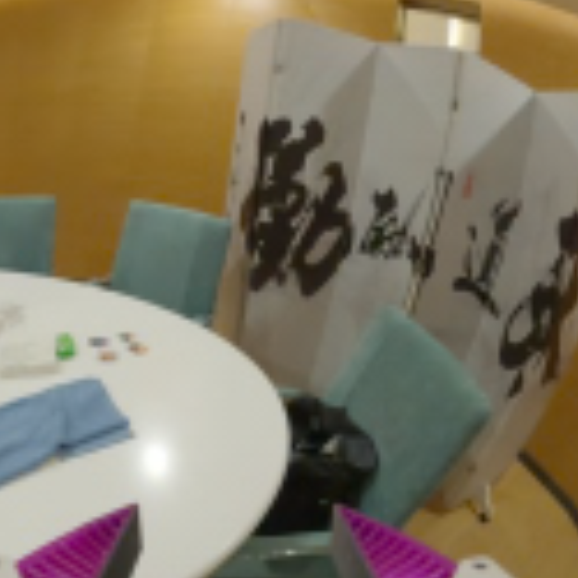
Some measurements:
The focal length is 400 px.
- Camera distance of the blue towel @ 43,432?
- 60.3 centimeters.
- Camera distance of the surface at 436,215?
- 146.0 centimeters.
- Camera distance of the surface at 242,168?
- 175.6 centimeters.
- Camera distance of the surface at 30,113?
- 236.8 centimeters.
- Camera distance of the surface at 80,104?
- 245.2 centimeters.
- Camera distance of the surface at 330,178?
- 170.8 centimeters.
